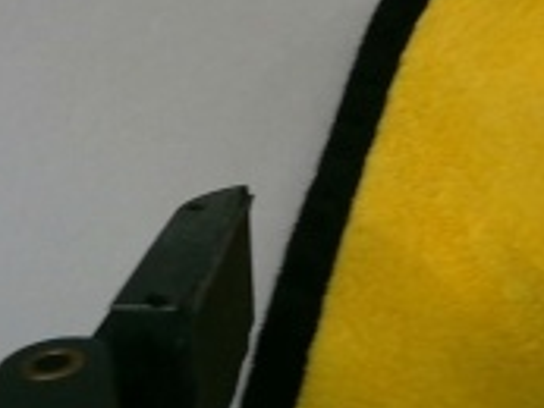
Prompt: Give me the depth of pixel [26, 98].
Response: 7.5 inches

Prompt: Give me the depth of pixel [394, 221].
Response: 5.8 inches

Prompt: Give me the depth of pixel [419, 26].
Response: 6.7 inches

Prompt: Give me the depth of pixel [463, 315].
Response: 5.3 inches

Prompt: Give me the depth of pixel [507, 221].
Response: 5.6 inches

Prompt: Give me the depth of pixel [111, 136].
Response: 7.0 inches

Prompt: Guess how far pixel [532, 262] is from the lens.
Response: 5.4 inches

